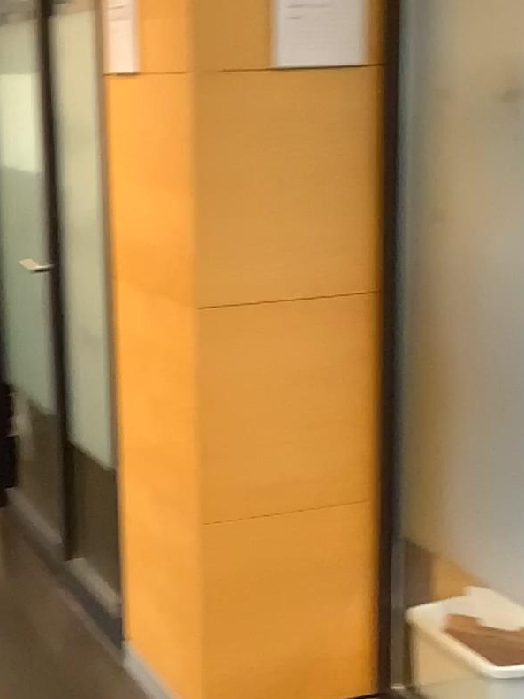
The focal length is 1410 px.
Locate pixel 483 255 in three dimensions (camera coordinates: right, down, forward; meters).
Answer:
(0.44, -0.18, 2.86)

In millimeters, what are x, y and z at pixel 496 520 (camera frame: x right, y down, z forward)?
(494, 363, 3013)

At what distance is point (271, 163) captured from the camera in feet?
10.2

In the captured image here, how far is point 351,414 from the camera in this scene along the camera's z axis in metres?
3.20

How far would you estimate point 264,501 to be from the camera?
3.27m

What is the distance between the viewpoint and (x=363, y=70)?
3063 mm

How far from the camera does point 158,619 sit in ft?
10.8

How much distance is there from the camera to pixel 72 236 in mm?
3640

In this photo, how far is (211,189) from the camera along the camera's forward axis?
122 inches

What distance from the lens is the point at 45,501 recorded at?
4.11 m

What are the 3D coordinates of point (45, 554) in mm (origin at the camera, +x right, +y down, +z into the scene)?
(-646, 613, 4179)

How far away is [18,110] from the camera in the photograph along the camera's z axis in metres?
4.25
